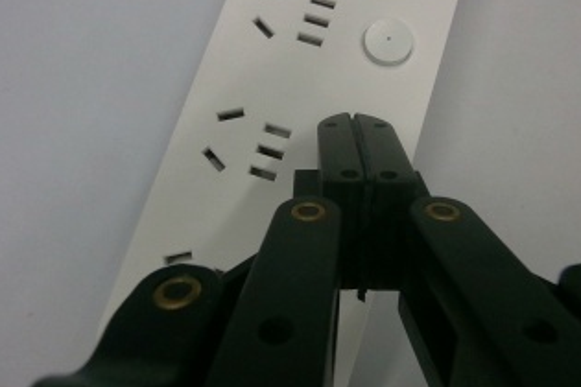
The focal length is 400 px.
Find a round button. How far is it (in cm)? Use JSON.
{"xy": [388, 39], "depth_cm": 11.7}
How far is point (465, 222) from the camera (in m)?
0.073
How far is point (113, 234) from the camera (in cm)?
13.7
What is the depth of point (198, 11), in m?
0.152
